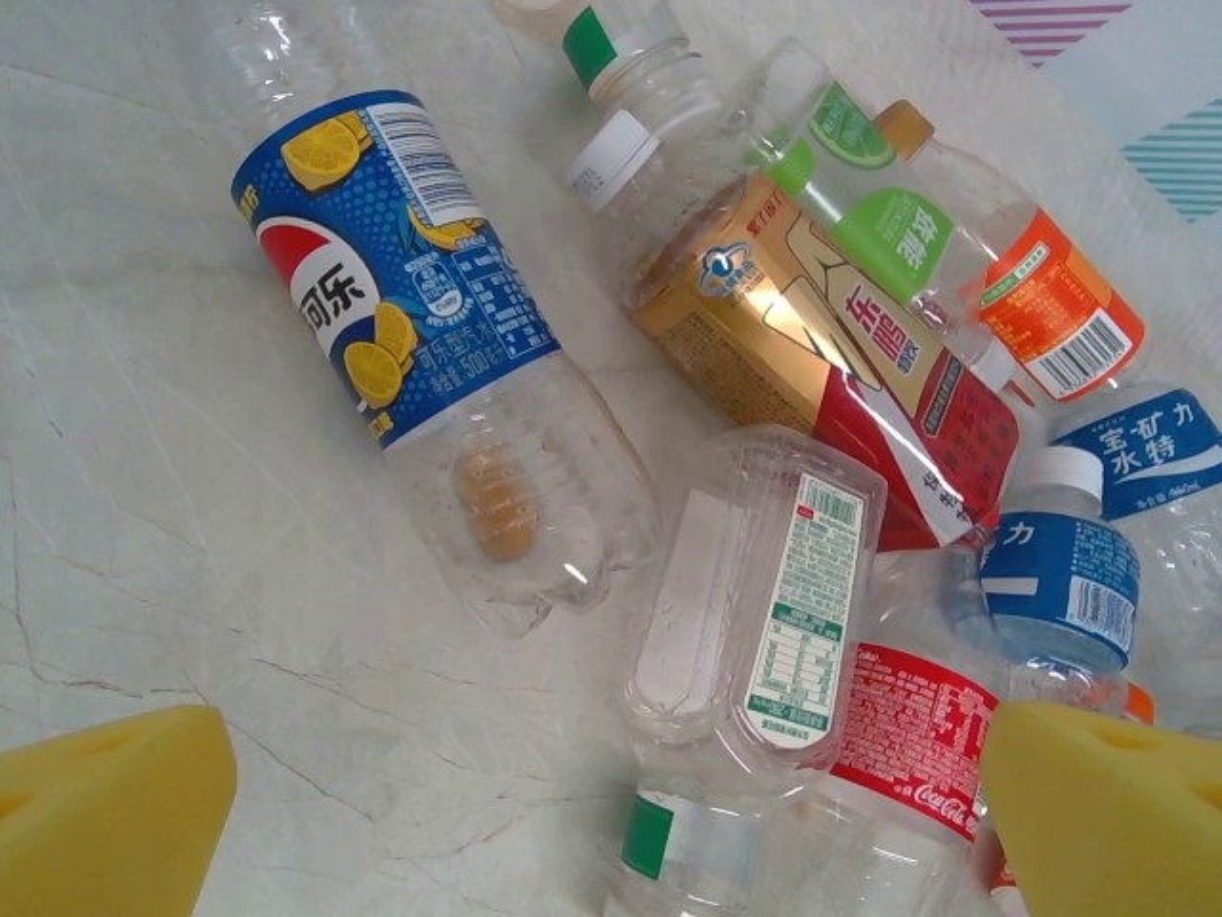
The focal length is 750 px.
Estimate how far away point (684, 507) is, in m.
0.27
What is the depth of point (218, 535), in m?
0.20
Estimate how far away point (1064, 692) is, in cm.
27.0
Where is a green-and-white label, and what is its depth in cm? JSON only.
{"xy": [804, 610], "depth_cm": 21.5}
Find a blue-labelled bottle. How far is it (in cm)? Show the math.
Pixel: (401, 287)
Endpoints: (323, 348), (501, 247)
Apparent size = sqrt((501 - 323)**2 + (348 - 247)**2) = 205 px
True size ~ 5.2 cm
Depth = focal length * true size / apparent size = 750 * 5.2 / 205 = 19.0 cm
